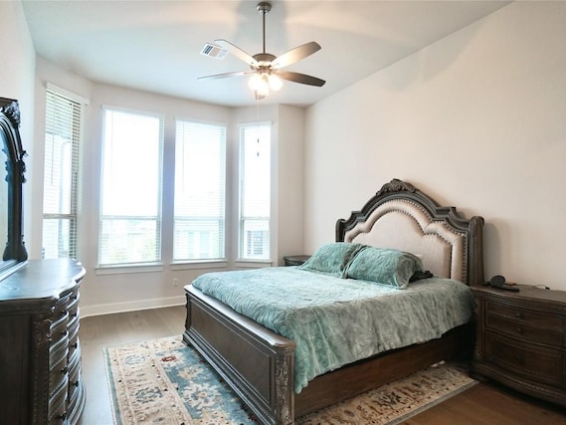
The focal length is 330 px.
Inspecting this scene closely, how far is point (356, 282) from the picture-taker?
3.11 metres

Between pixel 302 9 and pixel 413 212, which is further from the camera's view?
pixel 413 212

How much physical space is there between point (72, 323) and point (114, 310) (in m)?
2.78

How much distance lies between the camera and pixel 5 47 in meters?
2.43

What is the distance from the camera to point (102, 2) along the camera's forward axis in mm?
2814

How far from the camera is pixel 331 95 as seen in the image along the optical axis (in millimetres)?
4960

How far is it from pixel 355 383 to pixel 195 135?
14.2 feet

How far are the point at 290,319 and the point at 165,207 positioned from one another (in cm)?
358

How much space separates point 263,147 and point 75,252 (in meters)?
3.15

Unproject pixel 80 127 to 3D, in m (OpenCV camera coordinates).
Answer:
(-2.73, -1.14, 4.34)

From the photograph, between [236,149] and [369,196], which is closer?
[369,196]

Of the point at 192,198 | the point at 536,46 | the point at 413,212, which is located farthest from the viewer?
the point at 192,198

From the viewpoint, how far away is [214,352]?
2.79 meters

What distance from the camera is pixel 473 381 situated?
266cm

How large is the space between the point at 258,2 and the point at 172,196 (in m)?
3.10

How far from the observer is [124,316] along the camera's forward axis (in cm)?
438

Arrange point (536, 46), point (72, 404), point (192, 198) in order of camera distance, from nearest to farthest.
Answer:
1. point (72, 404)
2. point (536, 46)
3. point (192, 198)

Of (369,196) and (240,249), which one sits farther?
(240,249)

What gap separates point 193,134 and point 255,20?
2.56m

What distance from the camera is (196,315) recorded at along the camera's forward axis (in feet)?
10.6

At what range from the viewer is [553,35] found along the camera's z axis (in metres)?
2.67

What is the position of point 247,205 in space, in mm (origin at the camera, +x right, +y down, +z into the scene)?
(-608, -118, 5488)

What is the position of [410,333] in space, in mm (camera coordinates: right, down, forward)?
(957, 913, 2463)
